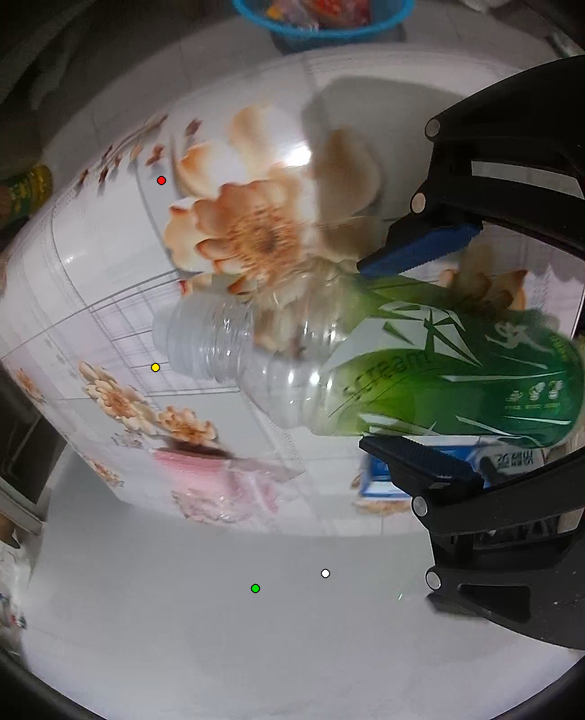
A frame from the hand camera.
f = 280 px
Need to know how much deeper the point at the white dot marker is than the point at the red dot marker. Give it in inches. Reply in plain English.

Depth-wise, the point at the white dot marker exceeds the point at the red dot marker by 11.1 inches.

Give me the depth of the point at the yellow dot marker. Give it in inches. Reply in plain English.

The estimated depth of the point at the yellow dot marker from the camera is 7.8 inches.

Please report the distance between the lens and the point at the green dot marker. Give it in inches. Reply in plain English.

In camera coordinates, the point at the green dot marker has a depth of 15.0 inches.

